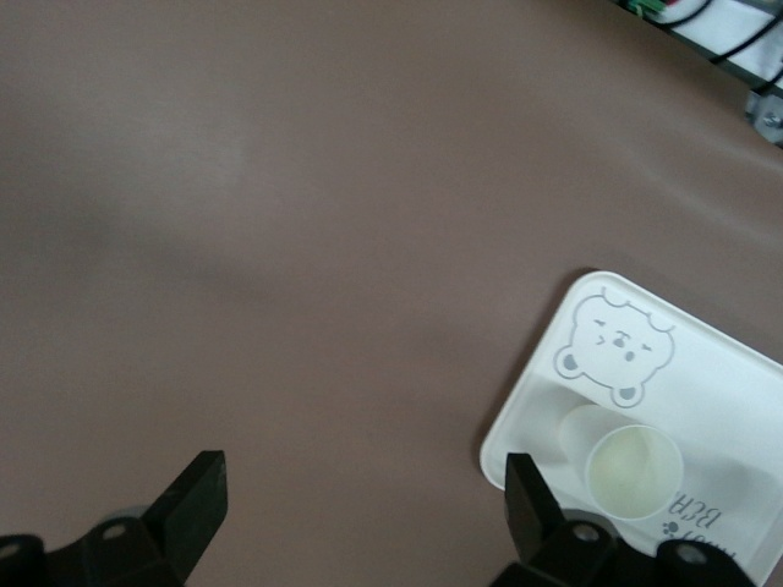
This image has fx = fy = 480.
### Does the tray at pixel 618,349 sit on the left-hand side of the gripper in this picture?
no

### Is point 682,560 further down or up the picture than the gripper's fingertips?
down

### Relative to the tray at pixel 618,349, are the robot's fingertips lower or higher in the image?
lower

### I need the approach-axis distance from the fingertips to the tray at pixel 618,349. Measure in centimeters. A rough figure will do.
27

